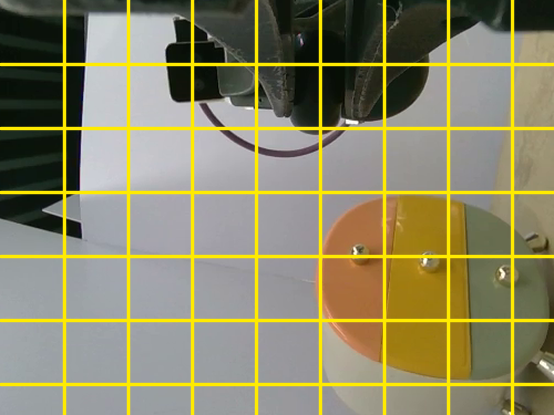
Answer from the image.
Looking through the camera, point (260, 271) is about 39.0in away.
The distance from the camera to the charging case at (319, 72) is 5.3in.
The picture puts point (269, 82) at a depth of 4.2in.
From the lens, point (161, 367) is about 25.9in away.
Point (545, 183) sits 20.3in from the camera.
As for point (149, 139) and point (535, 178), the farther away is point (149, 139).
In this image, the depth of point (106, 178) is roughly 41.6in.
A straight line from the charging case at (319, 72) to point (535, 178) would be 21.0in long.
